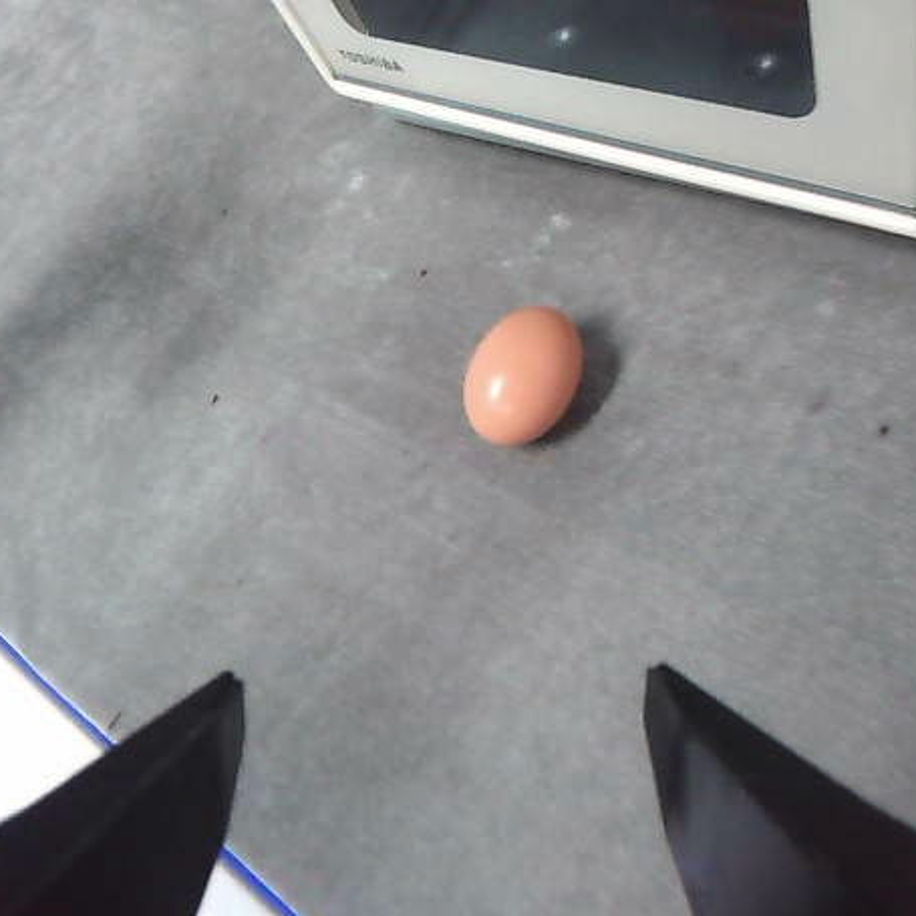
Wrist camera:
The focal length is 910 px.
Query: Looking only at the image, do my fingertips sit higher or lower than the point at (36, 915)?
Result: Higher.
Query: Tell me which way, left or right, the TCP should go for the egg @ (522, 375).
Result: Right.
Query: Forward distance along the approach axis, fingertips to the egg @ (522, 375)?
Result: 22.9 centimeters.
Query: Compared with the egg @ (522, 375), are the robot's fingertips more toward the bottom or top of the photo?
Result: Bottom.
